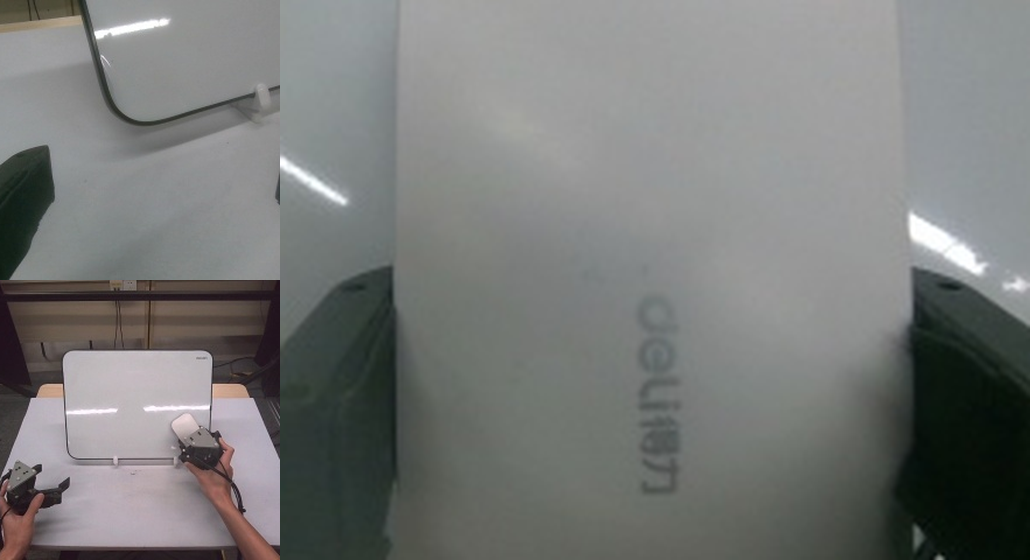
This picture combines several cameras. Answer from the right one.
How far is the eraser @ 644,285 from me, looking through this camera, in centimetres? From where the picture was taken, the eraser @ 644,285 is about 8.2 centimetres away.
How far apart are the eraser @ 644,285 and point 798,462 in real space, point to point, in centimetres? As the crow flies, the eraser @ 644,285 to point 798,462 is 2.6 centimetres.
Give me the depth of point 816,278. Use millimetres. Relative to the camera, point 816,278 sits at a depth of 86 millimetres.
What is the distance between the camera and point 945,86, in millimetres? The depth of point 945,86 is 120 millimetres.
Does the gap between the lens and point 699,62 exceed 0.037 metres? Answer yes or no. Yes.
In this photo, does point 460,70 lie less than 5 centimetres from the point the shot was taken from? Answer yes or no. No.
